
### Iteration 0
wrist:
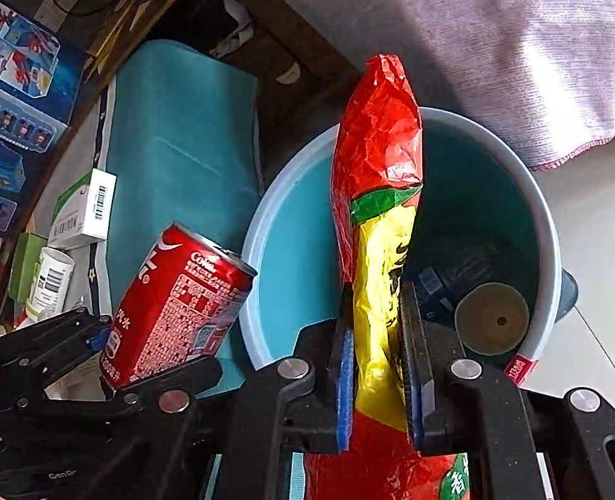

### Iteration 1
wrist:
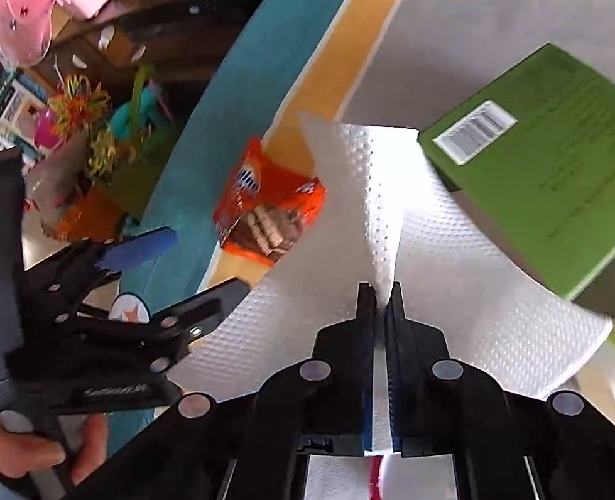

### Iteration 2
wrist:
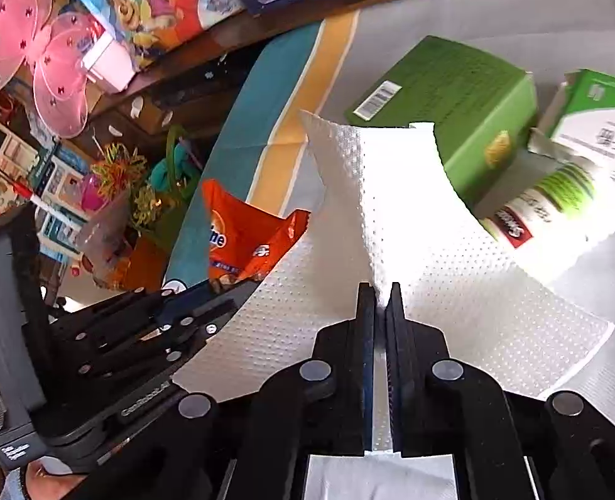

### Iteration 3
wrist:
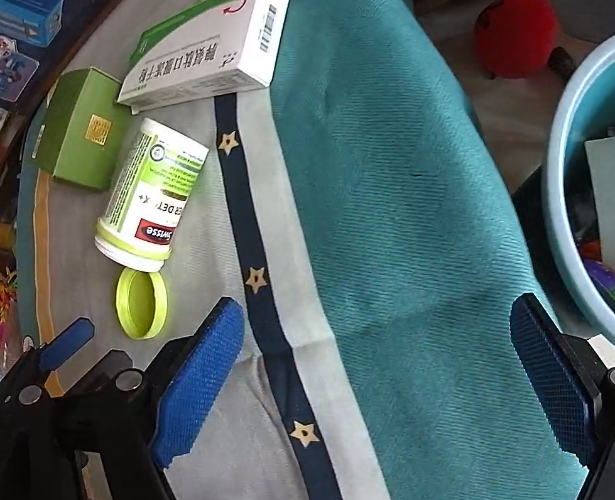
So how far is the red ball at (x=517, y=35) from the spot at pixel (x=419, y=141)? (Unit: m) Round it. 0.50
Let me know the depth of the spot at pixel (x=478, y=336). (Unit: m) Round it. 0.15
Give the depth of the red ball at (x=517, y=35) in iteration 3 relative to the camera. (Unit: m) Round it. 0.48
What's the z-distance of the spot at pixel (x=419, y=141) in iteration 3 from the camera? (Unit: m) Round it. 0.17
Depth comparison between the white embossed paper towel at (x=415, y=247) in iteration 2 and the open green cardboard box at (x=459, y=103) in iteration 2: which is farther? open green cardboard box
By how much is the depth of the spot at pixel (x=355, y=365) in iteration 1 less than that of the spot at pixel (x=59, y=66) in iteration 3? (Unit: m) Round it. 0.37
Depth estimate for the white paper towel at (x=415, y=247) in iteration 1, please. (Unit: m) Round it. 0.14
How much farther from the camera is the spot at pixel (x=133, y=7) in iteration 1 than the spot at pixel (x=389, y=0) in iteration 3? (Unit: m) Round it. 0.29
